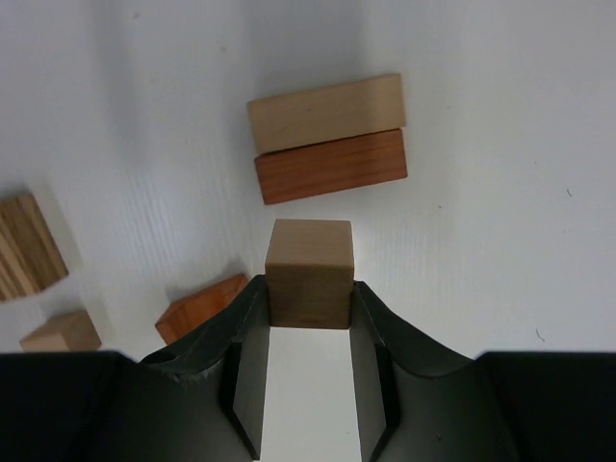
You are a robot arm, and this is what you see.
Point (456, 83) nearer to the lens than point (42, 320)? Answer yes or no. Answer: yes
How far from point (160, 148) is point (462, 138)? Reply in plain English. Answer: Approximately 189 mm.
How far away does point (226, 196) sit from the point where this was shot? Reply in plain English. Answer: Its depth is about 245 mm.
